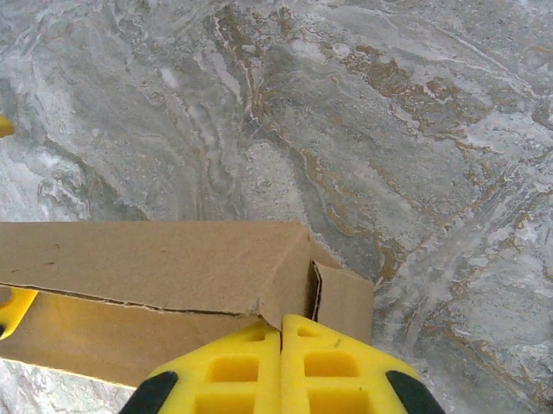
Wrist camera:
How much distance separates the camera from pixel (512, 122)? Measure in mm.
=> 237 mm
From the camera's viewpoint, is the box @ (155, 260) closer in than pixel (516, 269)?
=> yes
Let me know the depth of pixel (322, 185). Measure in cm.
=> 28.3 cm
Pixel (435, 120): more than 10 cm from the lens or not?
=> yes
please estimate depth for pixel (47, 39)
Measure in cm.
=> 45.8 cm
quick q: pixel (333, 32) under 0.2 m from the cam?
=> no
